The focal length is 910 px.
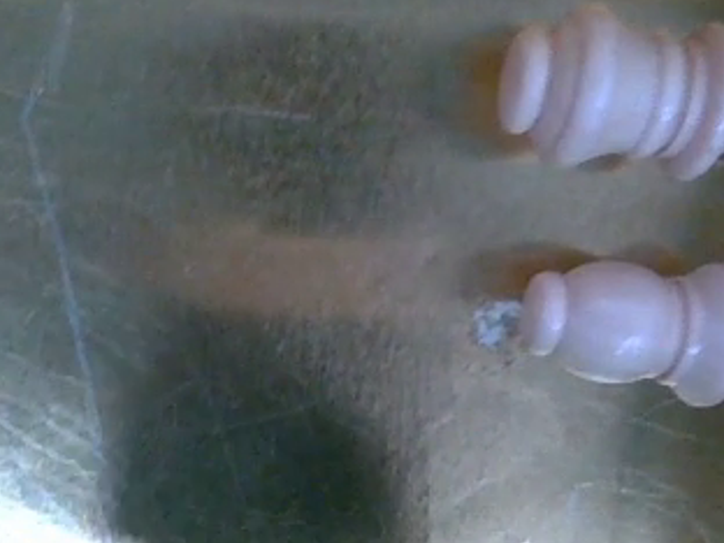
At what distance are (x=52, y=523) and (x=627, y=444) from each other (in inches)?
2.71

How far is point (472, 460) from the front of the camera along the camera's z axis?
10.9cm

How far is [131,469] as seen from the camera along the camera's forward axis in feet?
0.34

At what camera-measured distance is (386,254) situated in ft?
0.34

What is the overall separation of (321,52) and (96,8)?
0.083 feet

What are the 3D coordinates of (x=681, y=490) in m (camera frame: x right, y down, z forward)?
(0.037, 0.026, 0.112)

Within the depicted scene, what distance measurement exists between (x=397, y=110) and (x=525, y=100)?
0.71 inches

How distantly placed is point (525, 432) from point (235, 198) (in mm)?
44

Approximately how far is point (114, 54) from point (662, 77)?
5.6 centimetres

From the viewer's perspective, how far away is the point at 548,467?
110 mm

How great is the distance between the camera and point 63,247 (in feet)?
0.33

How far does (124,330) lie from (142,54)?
0.103ft

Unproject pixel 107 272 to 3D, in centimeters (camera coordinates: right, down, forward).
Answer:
(-2.9, 0.0, 10.2)

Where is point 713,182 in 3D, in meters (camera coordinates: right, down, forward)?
(0.039, -0.010, 0.107)

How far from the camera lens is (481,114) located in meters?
0.10

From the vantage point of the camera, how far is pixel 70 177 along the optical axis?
100mm

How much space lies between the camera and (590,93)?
86 millimetres

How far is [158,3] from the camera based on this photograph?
0.323ft
